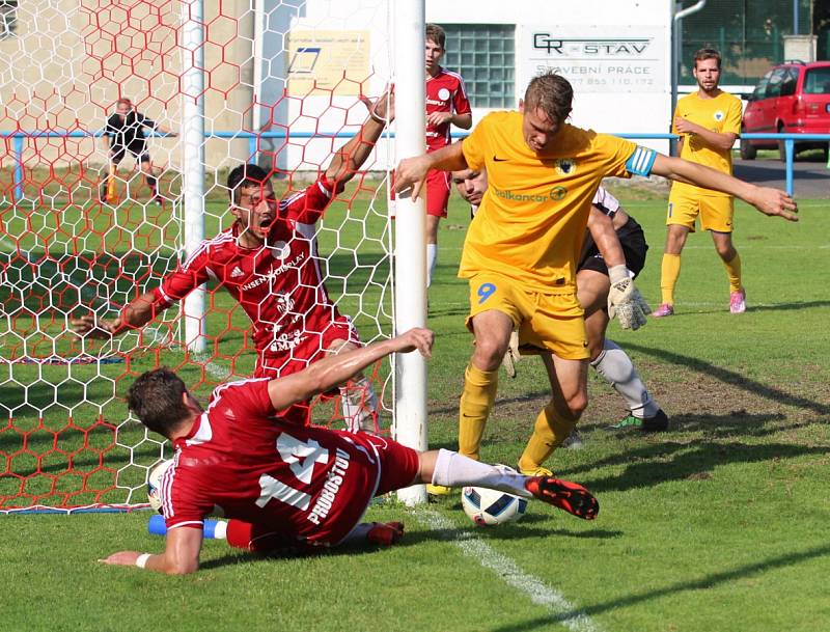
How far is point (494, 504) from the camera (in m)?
10.594
